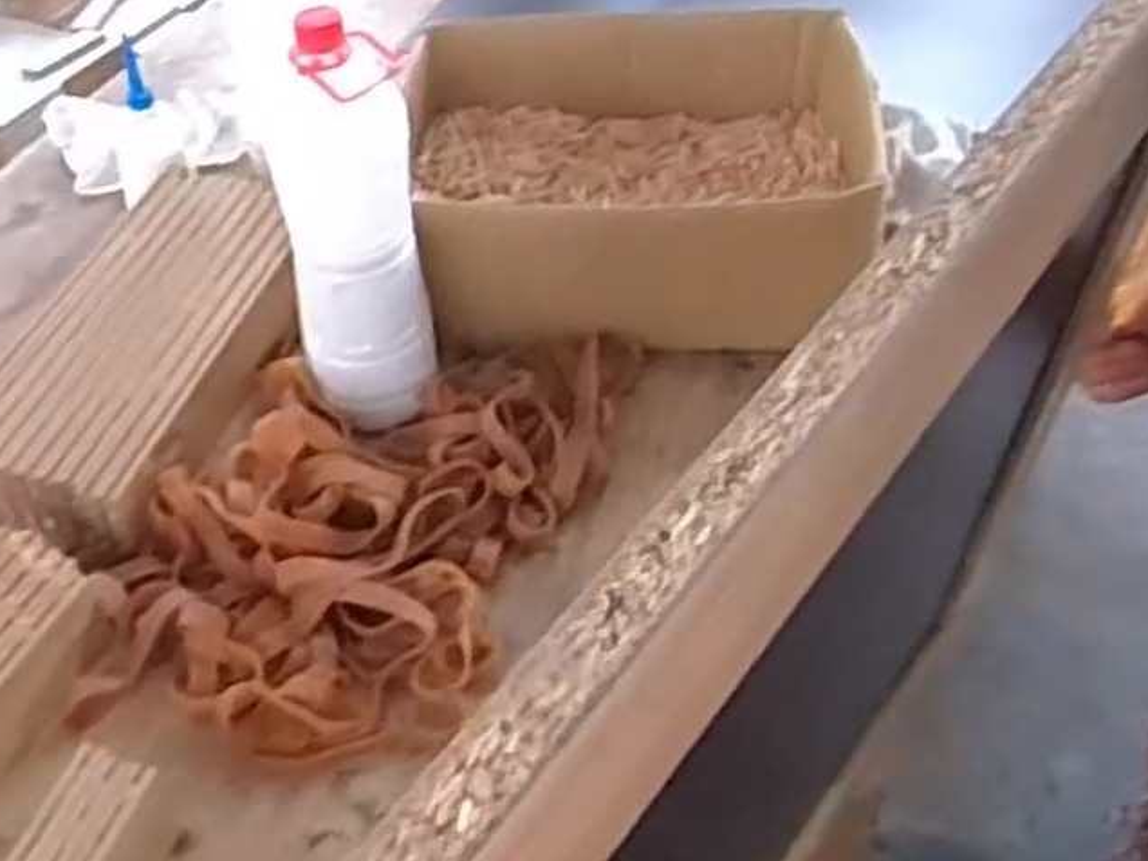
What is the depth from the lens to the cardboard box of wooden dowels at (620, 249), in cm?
102.1
